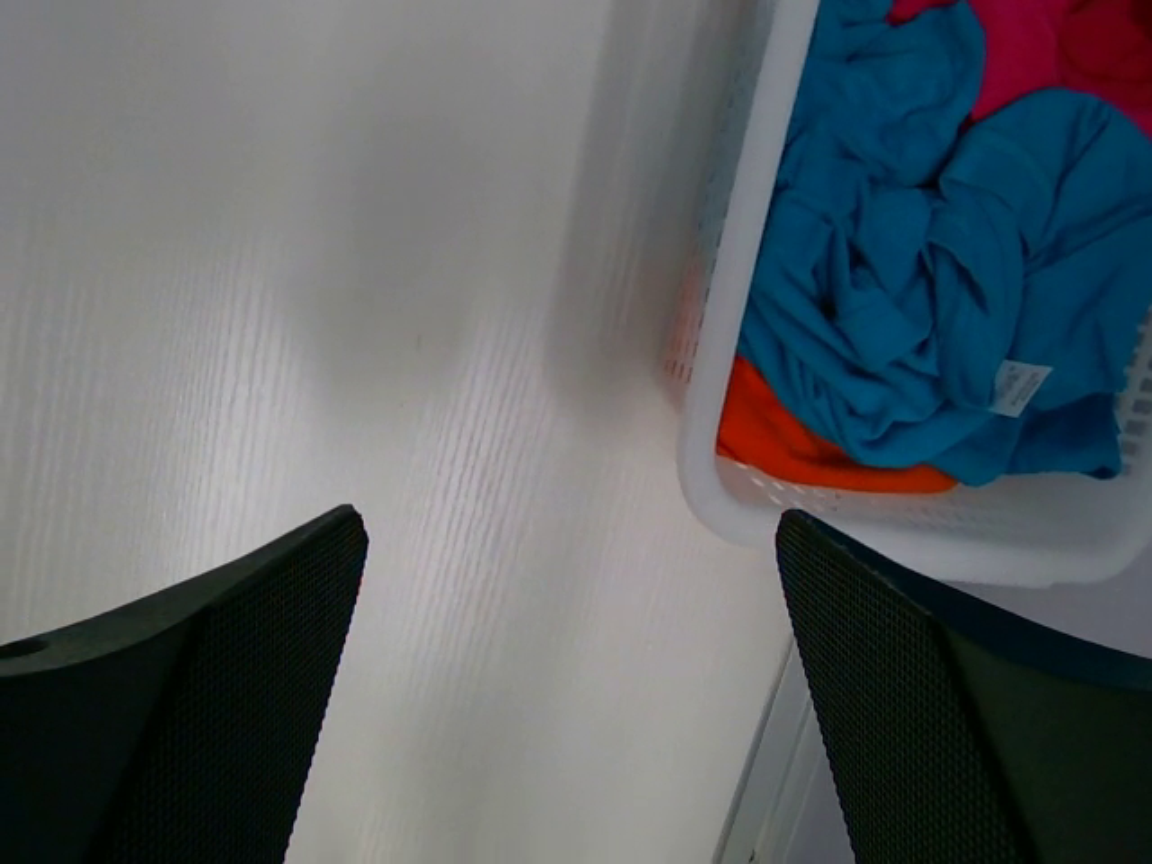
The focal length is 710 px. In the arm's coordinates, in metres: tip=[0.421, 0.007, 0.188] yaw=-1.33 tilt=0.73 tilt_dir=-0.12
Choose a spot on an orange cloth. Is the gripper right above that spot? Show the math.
Orange cloth: pixel (762, 436)
Spot straight below the gripper: (452, 398)
Error right in the image ≈ 0.115 m
Error up in the image ≈ -0.010 m
Image right, in the arm's axes = (cos(yaw), sin(yaw)) = (cos(-1.33), sin(-1.33)) = (0.238, -0.971)
Image up, in the arm's axes = (-sin(yaw), cos(yaw)) = (0.971, 0.238)
Move = error right × image right + error up × image up = 0.115 × (0.238, -0.971) + (-0.010) × (0.971, 0.238) = (0.018, -0.114) m
Goal = tip + move = (0.421, 0.007) + (0.018, -0.114) = (0.439, -0.107) m
Length of the move = √(0.018² + (-0.114)²) = 0.115 m
Lined up (within 0.02 m)? 0.115 ≥ 0.02, so no
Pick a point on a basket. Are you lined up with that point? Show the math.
Basket: pixel (1046, 530)
Spot straight below the gripper: (452, 398)
Error right in the image ≈ 0.263 m
Error up in the image ≈ -0.060 m
Image right, in the arm's axes = (cos(yaw), sin(yaw)) = (cos(-1.33), sin(-1.33)) = (0.238, -0.971)
Image up, in the arm's axes = (-sin(yaw), cos(yaw)) = (0.971, 0.238)
Move = error right × image right + error up × image up = 0.263 × (0.238, -0.971) + (-0.060) × (0.971, 0.238) = (0.004, -0.270) m
Goal = tip + move = (0.421, 0.007) + (0.004, -0.270) = (0.425, -0.263) m
Length of the move = √(0.004² + (-0.270)²) = 0.270 m
Lined up (within 0.02 m)? 0.270 ≥ 0.02, so no
